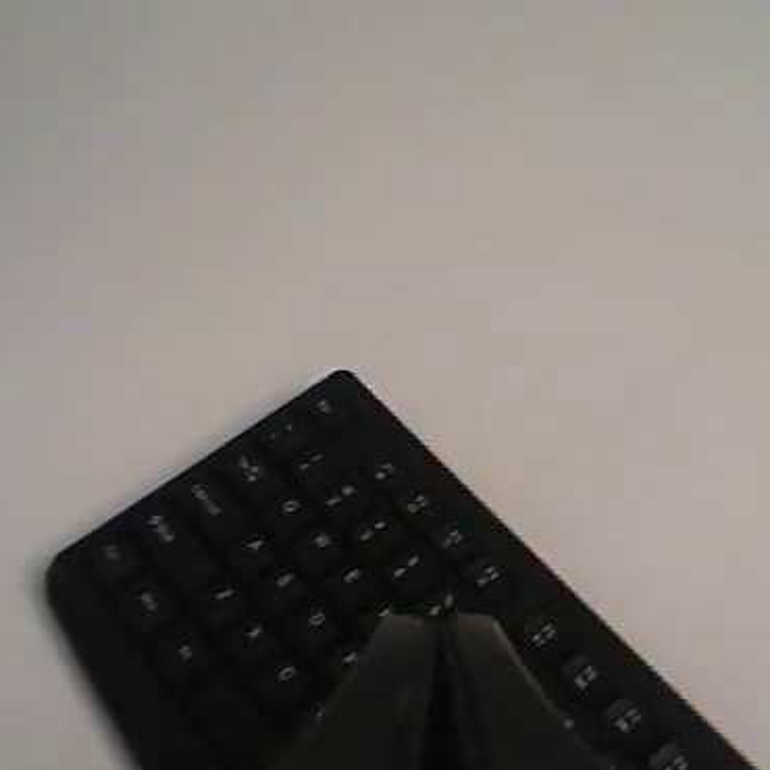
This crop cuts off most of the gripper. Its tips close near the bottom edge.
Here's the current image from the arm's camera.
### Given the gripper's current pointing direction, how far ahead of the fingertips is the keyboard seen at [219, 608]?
0.215 meters

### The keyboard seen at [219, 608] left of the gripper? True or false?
true

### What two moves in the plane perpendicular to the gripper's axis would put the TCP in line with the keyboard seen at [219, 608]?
left: 0.069 meters, then down: 0.099 meters

